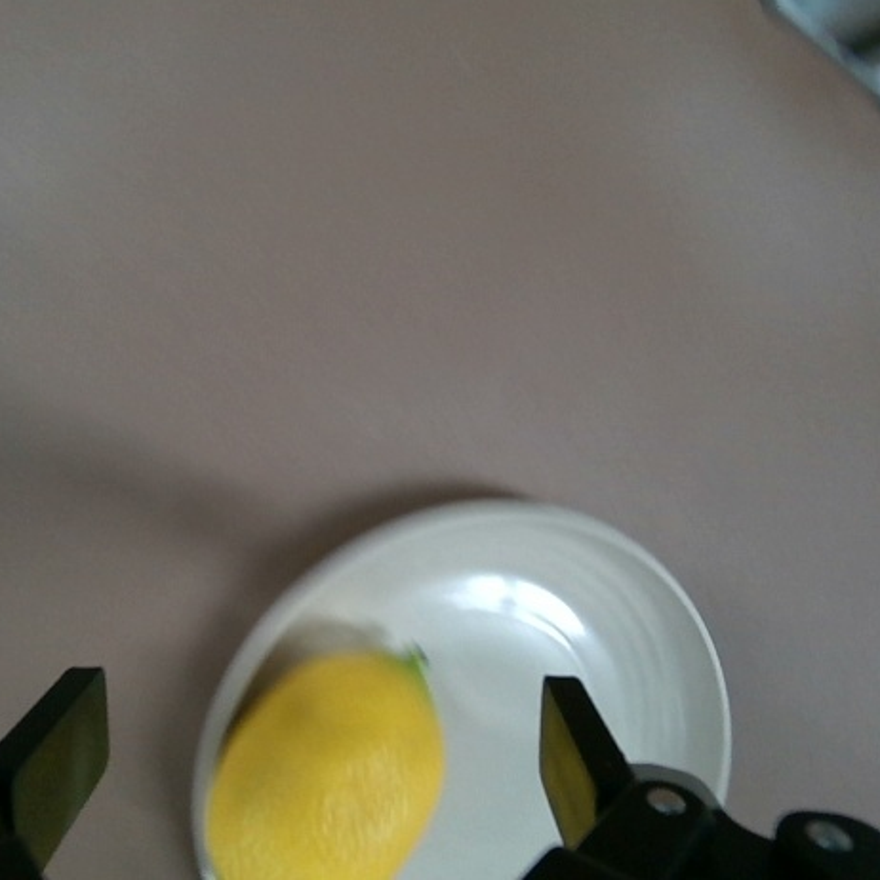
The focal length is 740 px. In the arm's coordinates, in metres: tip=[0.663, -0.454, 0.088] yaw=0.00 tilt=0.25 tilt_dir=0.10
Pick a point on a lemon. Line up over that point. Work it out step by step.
Lemon: at (324, 789)
Spot straight below the gripper: (284, 618)
Offset right in the image ≈ 0.009 m
Offset up in the image ≈ -0.049 m
Image right, in the arm's axes = (cos(yaw), sin(yaw)) = (cos(0.00), sin(0.00)) = (1.000, 0.000)
Image up, in the arm's axes = (-sin(yaw), cos(yaw)) = (0.000, 1.000)
Move = offset right × image right + offset up × image up = 0.009 × (1.000, 0.000) + (-0.049) × (0.000, 1.000) = (0.009, -0.049) m
New position = tip + move = (0.663, -0.454) + (0.009, -0.049) = (0.672, -0.503) m
Length of the move = √(0.009² + (-0.049)²) = 0.050 m
Lined up before moving (within 0.02 m)? 0.050 ≥ 0.02, so no
